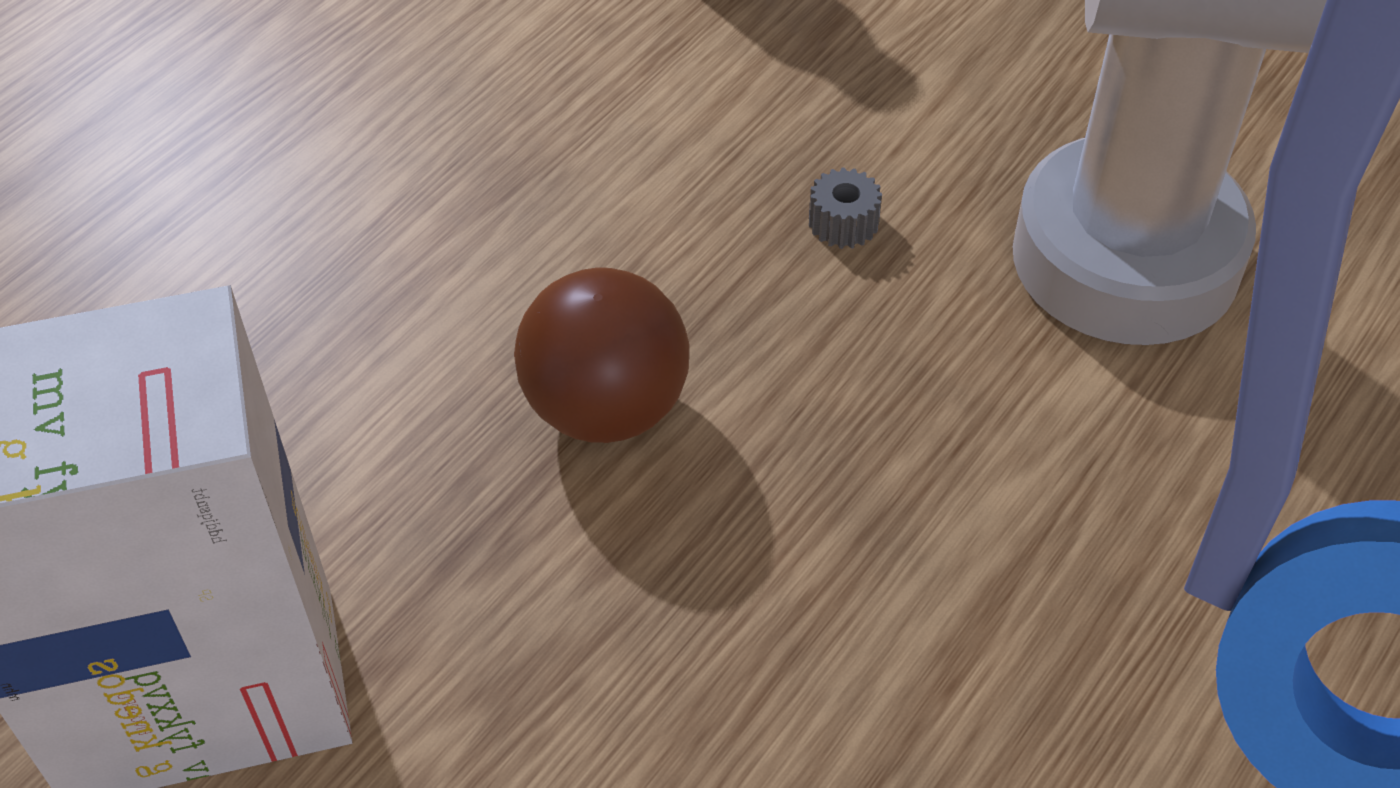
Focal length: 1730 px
Euclidean the spot at (1191, 250)–the ball @ (601, 355): 244 mm
depth at the spot at (967, 744): 597 mm
distance from camera to the ball @ (601, 355): 627 mm
camera-to-spot at (495, 642) distance: 622 mm
the spot at (665, 357) range from camera: 638 mm
measured distance the spot at (665, 357) to the gear @ (845, 208): 133 mm
Euclidean the spot at (1058, 685)–the spot at (864, 547): 87 mm
lens-to-gear @ (845, 208) distance: 728 mm
